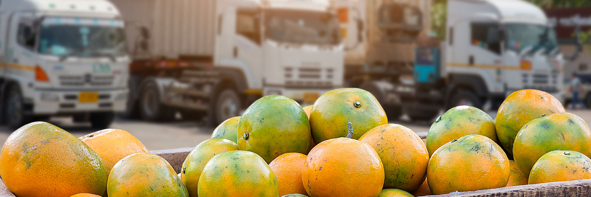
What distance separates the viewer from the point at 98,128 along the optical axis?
42.5 ft

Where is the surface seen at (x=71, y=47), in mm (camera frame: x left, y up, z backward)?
(4601, 1053, -11586)

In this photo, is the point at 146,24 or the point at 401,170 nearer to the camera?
the point at 401,170

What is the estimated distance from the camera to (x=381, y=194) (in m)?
1.91

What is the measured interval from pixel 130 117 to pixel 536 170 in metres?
14.7

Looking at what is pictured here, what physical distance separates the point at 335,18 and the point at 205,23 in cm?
434

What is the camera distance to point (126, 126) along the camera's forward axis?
13711 mm

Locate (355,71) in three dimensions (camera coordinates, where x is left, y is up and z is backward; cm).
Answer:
(-155, 69, -1454)

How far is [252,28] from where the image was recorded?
1135 cm

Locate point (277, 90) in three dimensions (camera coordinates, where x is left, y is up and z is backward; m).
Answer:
(0.36, 0.16, -11.45)

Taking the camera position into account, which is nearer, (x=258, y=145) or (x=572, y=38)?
(x=258, y=145)

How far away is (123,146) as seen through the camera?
2.31 meters

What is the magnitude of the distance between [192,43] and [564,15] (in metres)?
18.2

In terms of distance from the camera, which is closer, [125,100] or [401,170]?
[401,170]

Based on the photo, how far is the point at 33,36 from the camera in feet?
37.0

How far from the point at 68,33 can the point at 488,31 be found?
910cm

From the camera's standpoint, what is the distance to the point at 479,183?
1942 millimetres

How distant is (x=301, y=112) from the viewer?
7.43ft

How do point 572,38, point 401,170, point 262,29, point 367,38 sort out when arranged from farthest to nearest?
point 572,38 → point 367,38 → point 262,29 → point 401,170

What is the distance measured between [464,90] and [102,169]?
12.6 meters

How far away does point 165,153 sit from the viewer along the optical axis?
260 cm

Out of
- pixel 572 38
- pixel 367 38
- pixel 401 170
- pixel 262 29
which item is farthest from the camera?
pixel 572 38

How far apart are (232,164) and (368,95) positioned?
2.67 ft
